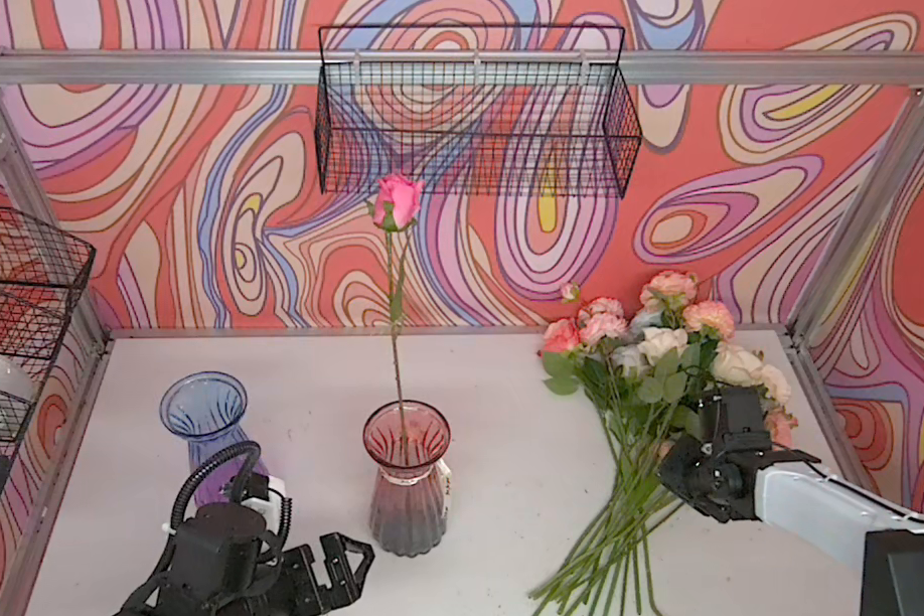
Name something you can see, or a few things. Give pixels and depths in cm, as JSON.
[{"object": "pink grey glass vase", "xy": [407, 440], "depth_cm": 89.3}]
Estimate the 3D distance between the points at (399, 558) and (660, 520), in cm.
35.7
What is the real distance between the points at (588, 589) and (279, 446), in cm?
48.7
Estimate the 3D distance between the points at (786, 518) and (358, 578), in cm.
39.2
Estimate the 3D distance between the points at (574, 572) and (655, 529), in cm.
13.5
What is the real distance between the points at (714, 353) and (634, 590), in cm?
36.7
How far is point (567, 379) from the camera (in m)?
1.169
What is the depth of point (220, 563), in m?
0.561
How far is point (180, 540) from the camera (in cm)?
55.8
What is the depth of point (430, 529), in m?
0.936
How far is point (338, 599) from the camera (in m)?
0.672
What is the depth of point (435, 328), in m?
1.282
